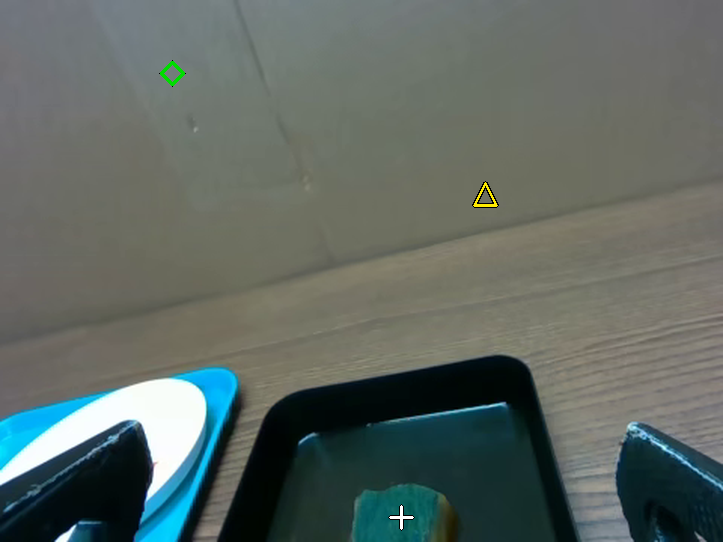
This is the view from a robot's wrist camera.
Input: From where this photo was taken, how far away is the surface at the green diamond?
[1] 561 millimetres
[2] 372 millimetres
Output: 1
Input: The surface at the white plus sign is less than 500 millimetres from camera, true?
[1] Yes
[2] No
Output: 1
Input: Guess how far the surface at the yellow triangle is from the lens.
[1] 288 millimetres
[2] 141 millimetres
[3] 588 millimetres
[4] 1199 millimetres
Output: 3
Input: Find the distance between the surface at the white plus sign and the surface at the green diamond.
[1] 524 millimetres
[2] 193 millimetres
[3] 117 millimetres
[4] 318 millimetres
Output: 1
